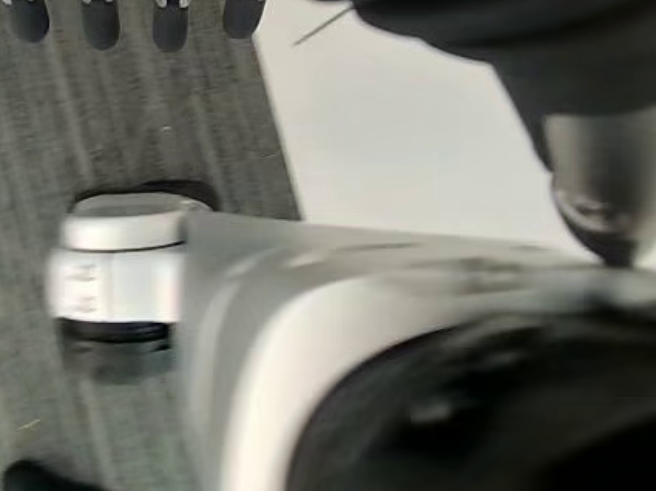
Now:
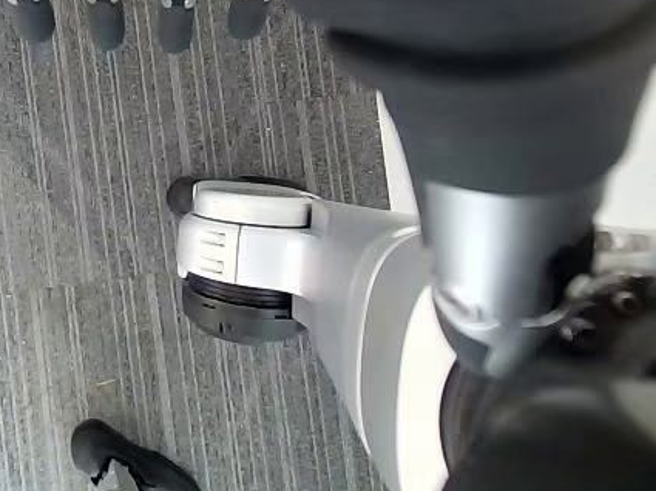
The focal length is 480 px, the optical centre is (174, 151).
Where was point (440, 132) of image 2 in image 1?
moved
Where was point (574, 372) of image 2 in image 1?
moved
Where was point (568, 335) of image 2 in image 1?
moved
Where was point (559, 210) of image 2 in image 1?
moved
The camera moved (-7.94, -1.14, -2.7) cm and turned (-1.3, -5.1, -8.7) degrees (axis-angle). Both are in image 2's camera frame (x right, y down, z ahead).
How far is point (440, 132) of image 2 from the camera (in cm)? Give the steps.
Match in image 1: it moved, so can't triangulate
Depth by eye ≈ 9.6 cm
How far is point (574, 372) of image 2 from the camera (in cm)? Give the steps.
Match in image 1: it moved, so can't triangulate
Depth by eye ≈ 11.6 cm
